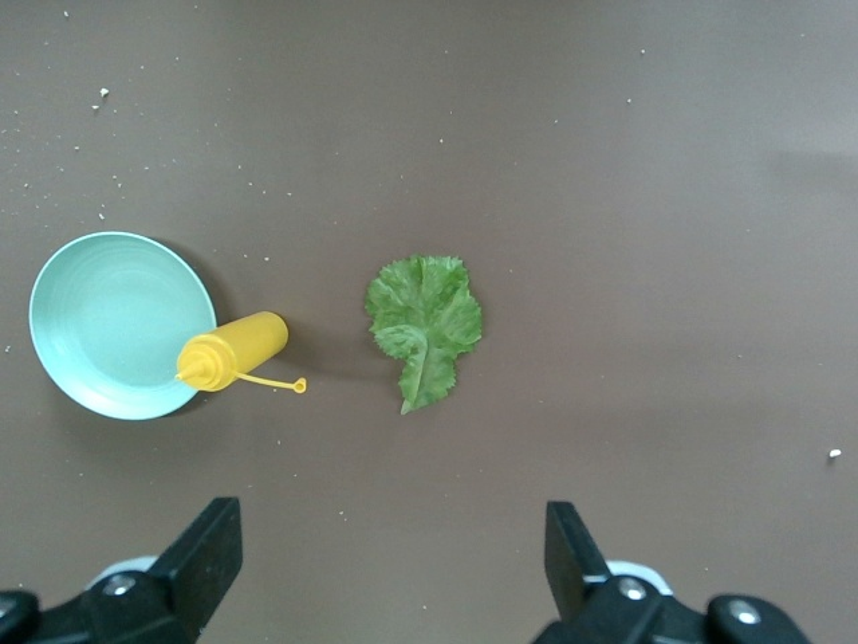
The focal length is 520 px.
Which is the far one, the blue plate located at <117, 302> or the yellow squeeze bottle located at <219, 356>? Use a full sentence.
For the blue plate located at <117, 302> versus the yellow squeeze bottle located at <219, 356>, the deeper object is the blue plate.
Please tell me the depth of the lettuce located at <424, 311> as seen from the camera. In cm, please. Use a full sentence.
From where the picture was taken, the lettuce located at <424, 311> is about 53.7cm away.
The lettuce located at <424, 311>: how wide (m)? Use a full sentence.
The breadth of the lettuce located at <424, 311> is about 0.110m.
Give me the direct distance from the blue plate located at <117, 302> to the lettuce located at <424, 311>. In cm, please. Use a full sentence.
Measured point to point, the blue plate located at <117, 302> and the lettuce located at <424, 311> are 32.9cm apart.
